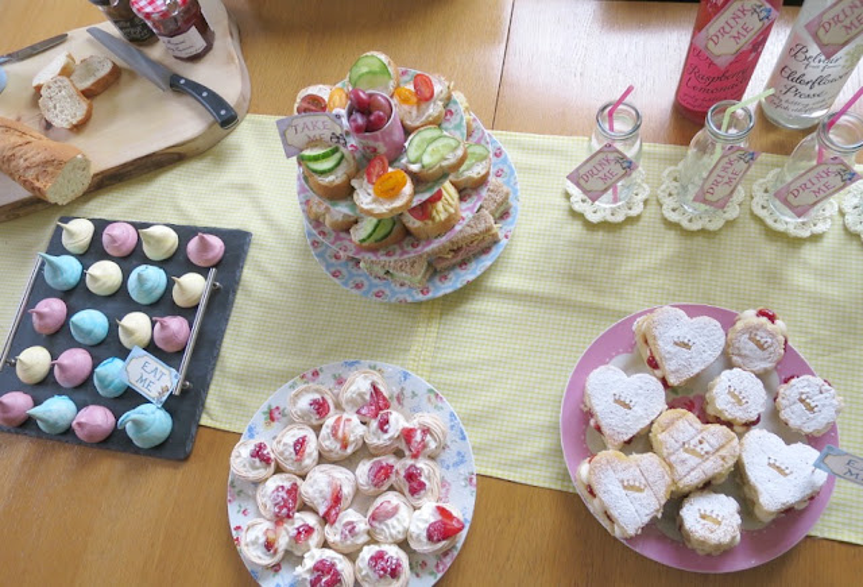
From the viewpoint of this photo, the drink me tag at (x=816, y=185) is 855 mm away.
Measured from the camera, the white lace doily at (x=790, y=226) is 920 mm away.
The camera's distance to the pink plate at (x=653, y=536) comes out to 789 mm.
The estimated depth of the sandwich cookie at (x=625, y=490) from the camera is 766 mm.
Looking at the bread knife at (x=167, y=77) and the heart-shaped biscuit at (x=778, y=474), the camera sits closer to the heart-shaped biscuit.
Between point (x=844, y=348) and point (x=580, y=7), the one that comes first in depth is point (x=844, y=348).
